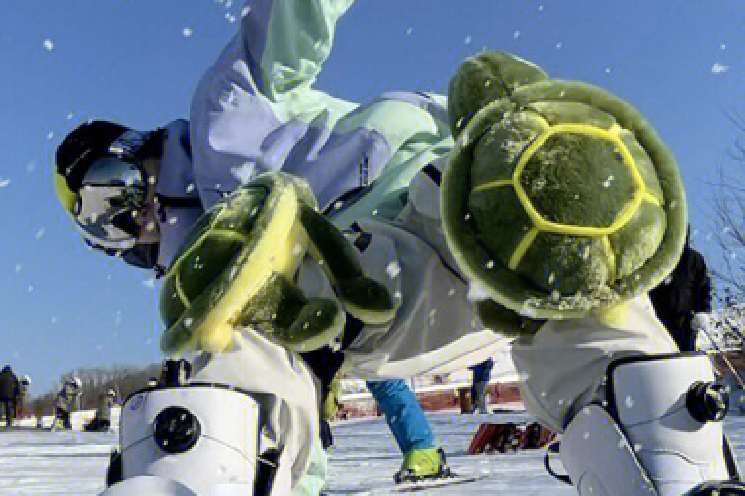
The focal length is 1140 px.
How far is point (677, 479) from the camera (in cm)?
122.0
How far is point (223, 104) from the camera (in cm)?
163.7
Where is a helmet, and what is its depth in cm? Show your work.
Location: (104, 182)
Edge pixels: (92, 122), (114, 252)
Size in the image = sqrt((114 - 92)**2 + (252 - 122)**2) = 132 px
True size ~ 21.3 cm
Depth = focal length * true size / size in the image = 1140 * 21.3 / 132 = 184.0 cm
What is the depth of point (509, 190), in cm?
114.7
